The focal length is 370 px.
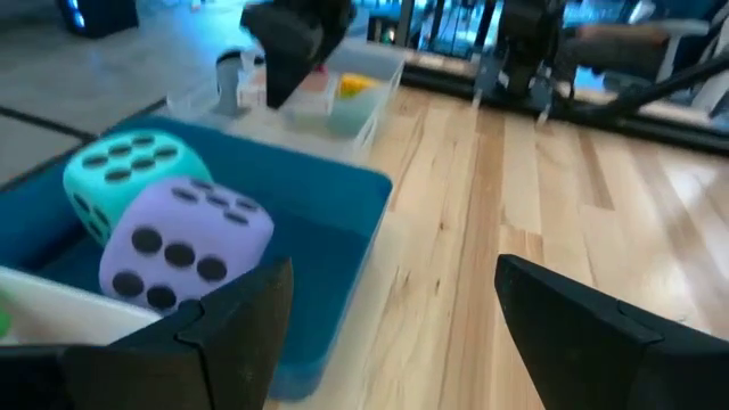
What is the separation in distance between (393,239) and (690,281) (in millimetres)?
290

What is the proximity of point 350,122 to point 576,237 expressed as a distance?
285mm

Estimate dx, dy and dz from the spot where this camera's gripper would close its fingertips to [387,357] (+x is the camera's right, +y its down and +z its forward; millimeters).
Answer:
(5, 88, 157)

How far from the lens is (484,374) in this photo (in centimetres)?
26.4

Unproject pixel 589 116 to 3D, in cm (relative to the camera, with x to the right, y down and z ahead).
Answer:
(35.0, -14.5, 57.6)

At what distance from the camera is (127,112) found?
209.5 centimetres

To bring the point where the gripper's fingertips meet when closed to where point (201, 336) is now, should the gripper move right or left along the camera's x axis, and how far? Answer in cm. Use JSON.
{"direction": "left", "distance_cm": 3.7}

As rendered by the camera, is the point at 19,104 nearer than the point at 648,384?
No

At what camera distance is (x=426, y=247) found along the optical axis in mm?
353

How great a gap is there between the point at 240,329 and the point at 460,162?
1.424 ft

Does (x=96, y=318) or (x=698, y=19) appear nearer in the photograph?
(x=96, y=318)

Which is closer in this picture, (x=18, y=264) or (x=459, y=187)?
(x=18, y=264)

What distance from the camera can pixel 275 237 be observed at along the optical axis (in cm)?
34.3

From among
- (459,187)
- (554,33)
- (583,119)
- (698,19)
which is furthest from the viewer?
(698,19)

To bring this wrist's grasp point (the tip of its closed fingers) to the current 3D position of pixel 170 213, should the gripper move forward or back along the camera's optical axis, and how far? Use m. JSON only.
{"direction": "forward", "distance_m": 0.095}

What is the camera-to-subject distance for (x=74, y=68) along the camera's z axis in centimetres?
243.0

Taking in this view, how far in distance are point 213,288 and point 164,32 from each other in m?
3.644

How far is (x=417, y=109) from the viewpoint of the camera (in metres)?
0.575

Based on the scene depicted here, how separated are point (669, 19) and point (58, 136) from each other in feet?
9.838

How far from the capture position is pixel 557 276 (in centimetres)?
8.9

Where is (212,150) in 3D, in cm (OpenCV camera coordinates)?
(-14.8, -5.5, 35.2)

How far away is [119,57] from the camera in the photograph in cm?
263.5

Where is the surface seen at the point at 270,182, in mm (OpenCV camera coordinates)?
(-92, -25, 354)

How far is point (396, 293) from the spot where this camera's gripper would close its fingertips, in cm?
20.8

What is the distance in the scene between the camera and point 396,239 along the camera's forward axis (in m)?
0.358

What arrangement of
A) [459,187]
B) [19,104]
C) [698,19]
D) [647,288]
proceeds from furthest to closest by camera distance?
1. [19,104]
2. [698,19]
3. [459,187]
4. [647,288]

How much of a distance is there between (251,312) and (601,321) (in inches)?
2.65
